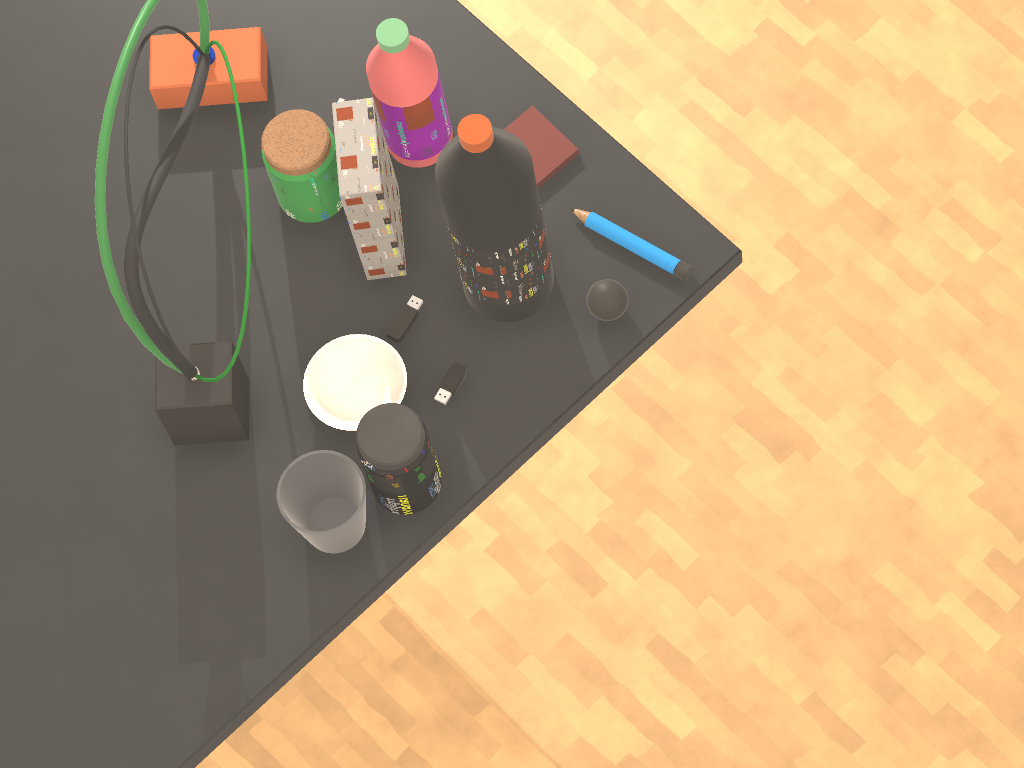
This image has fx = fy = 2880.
Find the real distance, not the image one, between the marker @ column 634, row 244 and the plug @ column 404, row 319. Answer in metres. 0.23 m
What's the length of the vector from the spot at pixel column 200, row 422 to the ball @ column 607, row 300? Answer in metres. Straight line: 0.40 m.
What's the distance between the spot at pixel column 327, row 141 and the bowl @ column 353, row 379? Answer in metres. They're about 0.23 m apart.
how far away is the spot at pixel column 335, row 372 from the camera in this shot
Answer in metres. The depth is 2.75 m.
What's the depth of the ball @ column 607, row 300 in this frame? Answer in metres. The camera is 2.72 m from the ball @ column 607, row 300.
What is the distance between the camera and the plug @ column 404, row 319? Answer in metres. Roughly 2.76 m.
Is the spot at pixel column 200, row 422 in excess of 4 m from the lens? No
Say the depth of the marker @ column 634, row 244. Answer in metres. Its depth is about 2.76 m.
